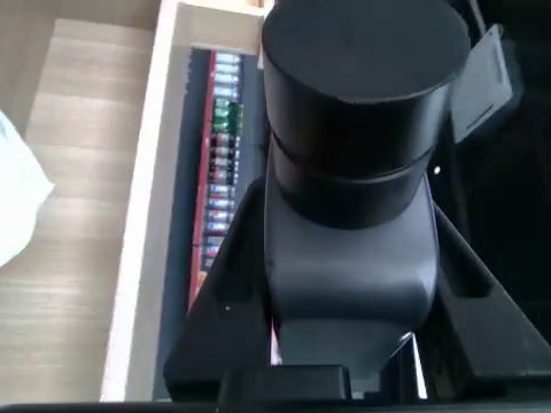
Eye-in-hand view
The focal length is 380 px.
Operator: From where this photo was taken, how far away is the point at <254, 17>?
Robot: About 0.783 m.
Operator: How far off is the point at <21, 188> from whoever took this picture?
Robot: Maybe 0.478 m.
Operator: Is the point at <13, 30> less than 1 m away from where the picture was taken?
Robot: yes
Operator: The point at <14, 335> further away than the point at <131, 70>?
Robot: no
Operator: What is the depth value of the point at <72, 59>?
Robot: Close to 0.750 m.
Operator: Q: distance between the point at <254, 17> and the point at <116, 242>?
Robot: Straight line: 0.526 m.
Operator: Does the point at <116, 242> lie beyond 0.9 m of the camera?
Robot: no
